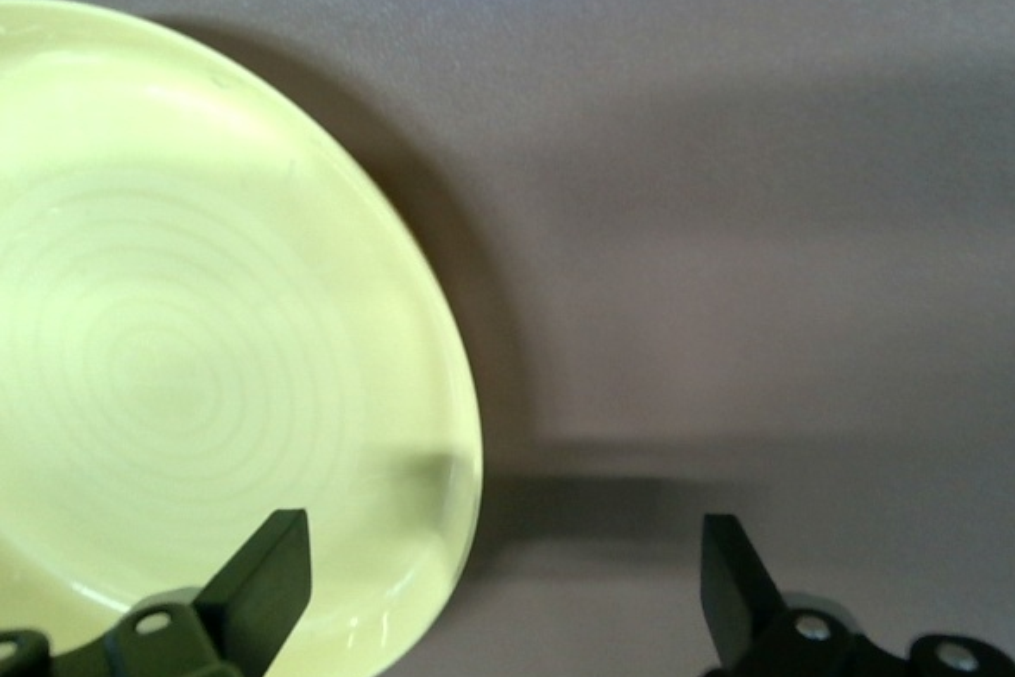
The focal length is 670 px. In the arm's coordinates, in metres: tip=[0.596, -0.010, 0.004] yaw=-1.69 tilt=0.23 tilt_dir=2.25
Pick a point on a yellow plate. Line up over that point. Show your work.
Yellow plate: pixel (232, 346)
Going straight down, the gripper lands at: (518, 515)
Error right in the image: about -0.070 m
Error up in the image: about 0.044 m
Image right, in the arm's axes = (cos(yaw), sin(yaw)) = (cos(-1.69), sin(-1.69)) = (-0.119, -0.993)
Image up, in the arm's axes = (-sin(yaw), cos(yaw)) = (0.993, -0.119)
Move = error right * image right + error up * image up = -0.070 * (-0.119, -0.993) + 0.044 * (0.993, -0.119) = (0.052, 0.064) m
Goal = tip + move = (0.596, -0.010) + (0.052, 0.064) = (0.648, 0.054) m
Distance to move = sqrt(0.052^2 + 0.064^2) = 0.082 m
Already lined up (within 0.02 m)? 0.082 >= 0.02, so no
